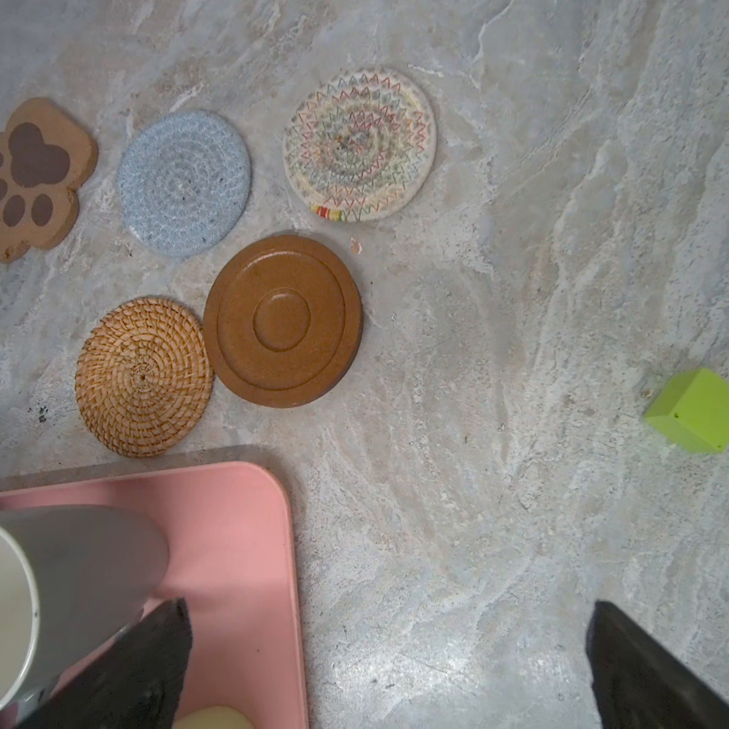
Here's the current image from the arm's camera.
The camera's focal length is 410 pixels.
> Is a small rightward camera yaw a good way to centre the paw-print coaster @ x=28, y=165?
No.
> Sorting the image centre and the green cube @ x=700, y=408 by x descending, which comes first, the centre or the object?
The object.
> Which half of the frame is the worse place to drop a tool that must not touch the paw-print coaster @ x=28, y=165, left or right?
Left.
> If a pan meant to centre the blue-grey knit round coaster @ x=182, y=178 went the right way but far too far, which edge of the view would the blue-grey knit round coaster @ x=182, y=178 drift toward, right or left?
Right.
> Counting pixel columns from the left edge, does the blue-grey knit round coaster @ x=182, y=178 come before the middle column?
Yes.
> If you stood behind the camera looking the way it points, which hand would be on the side of the green cube @ x=700, y=408: right or left?
Right.
